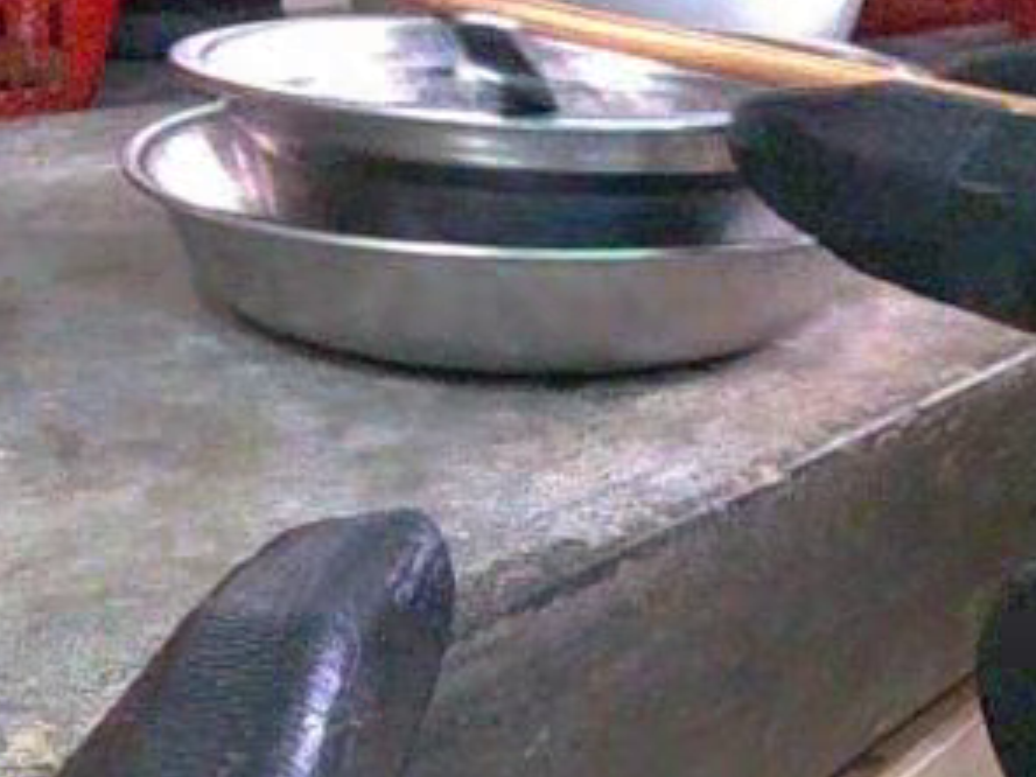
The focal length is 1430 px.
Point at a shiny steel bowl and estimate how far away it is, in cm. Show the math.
Pixel: (393, 302)
Opposite edges: (170, 213), (802, 320)
Apparent size = √((802 − 170)² + (320 − 213)²) = 641 px
Actual size ≈ 12.6 cm
Distance from the camera = focal length × actual size / apparent size = 1430 × 12.6 / 641 = 28.1 cm
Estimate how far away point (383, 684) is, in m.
0.08
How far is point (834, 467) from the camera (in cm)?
25.8
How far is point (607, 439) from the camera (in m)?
0.25
